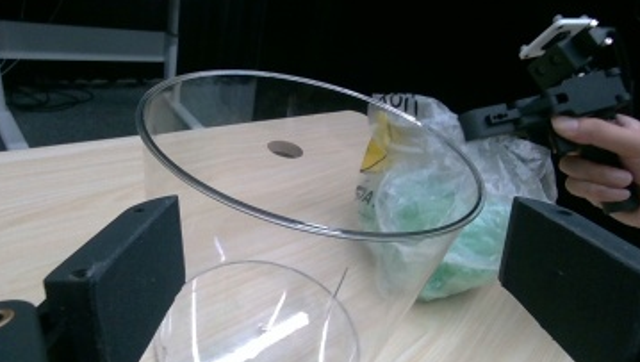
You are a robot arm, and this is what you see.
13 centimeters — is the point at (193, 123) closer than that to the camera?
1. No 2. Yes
1.

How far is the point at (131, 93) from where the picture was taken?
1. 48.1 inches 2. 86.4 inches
2.

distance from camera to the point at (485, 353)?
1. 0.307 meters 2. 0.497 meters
1.

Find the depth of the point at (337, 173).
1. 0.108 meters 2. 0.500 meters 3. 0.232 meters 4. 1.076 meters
3.

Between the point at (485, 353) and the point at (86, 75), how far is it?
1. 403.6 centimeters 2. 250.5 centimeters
2.

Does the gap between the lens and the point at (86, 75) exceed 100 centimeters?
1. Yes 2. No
1.

